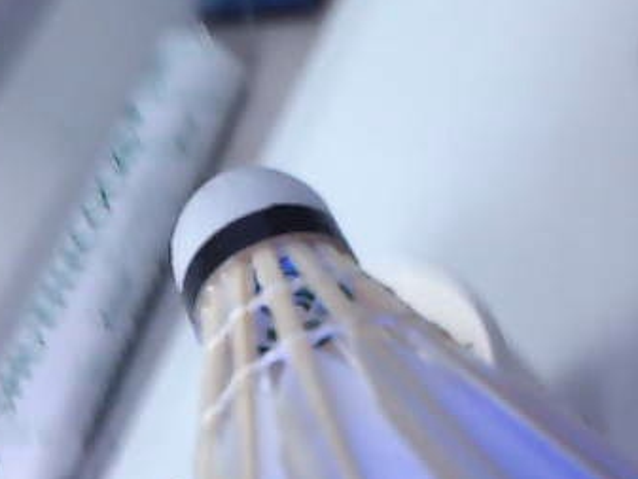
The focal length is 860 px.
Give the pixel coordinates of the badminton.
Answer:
[334, 421]

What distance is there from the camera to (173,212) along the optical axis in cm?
55.6

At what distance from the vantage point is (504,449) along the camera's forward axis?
7.3cm

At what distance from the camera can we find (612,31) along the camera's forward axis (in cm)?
36.2

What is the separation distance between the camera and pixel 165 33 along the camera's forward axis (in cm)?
66.8

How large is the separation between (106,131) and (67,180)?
0.049m

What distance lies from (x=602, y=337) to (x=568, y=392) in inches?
0.86

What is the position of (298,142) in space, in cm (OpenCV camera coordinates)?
(-1.1, -5.2, 46.0)

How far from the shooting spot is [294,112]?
0.474 meters

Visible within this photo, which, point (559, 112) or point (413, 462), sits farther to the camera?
point (559, 112)

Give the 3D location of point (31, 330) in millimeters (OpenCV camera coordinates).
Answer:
(-173, 54, 517)

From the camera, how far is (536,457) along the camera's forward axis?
0.073 meters

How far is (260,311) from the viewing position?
9.8 centimetres

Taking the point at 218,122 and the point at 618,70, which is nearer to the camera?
the point at 618,70

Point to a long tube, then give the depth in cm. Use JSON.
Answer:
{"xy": [97, 324], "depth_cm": 52.2}

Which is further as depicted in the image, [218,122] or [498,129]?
[218,122]

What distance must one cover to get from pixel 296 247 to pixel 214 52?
495mm

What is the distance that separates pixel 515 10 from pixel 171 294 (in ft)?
0.914

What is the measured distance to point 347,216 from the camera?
410 mm
